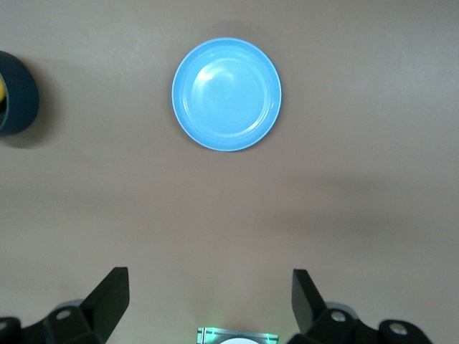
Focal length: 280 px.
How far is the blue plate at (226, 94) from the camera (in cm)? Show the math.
Actual size: about 19.9 cm
Edge pixels: (226, 38), (226, 150)
Size in the image = 150 - 38 = 112 px
Distance = focal length * actual size / size in the image = 280 * 19.9 / 112 = 49.8 cm
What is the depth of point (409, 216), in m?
0.566
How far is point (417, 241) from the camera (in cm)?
57.9
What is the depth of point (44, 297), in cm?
64.9
